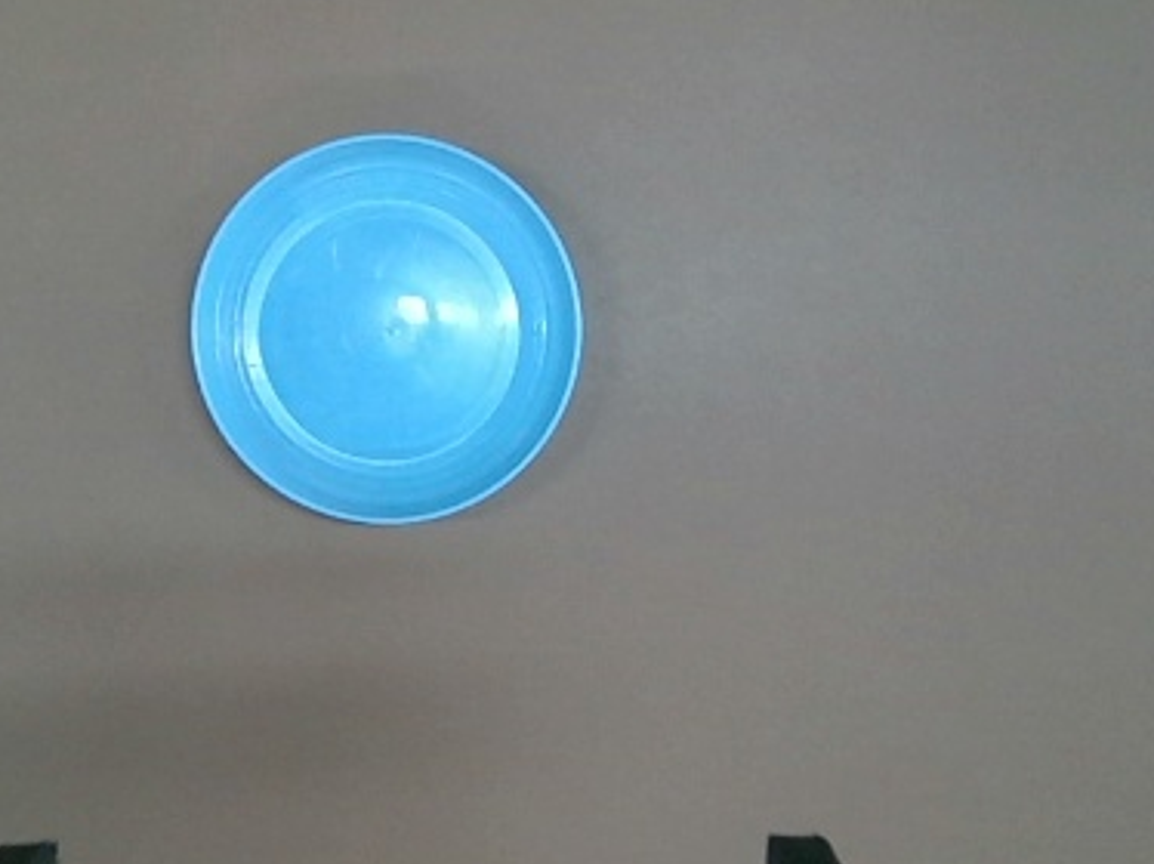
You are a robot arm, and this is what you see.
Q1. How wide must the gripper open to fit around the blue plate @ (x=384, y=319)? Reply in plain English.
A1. The blue plate @ (x=384, y=319) is roughly 19.9 centimeters across.

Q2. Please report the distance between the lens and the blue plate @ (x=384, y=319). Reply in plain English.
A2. Relative to the camera, the blue plate @ (x=384, y=319) sits at a depth of 62.5 centimeters.

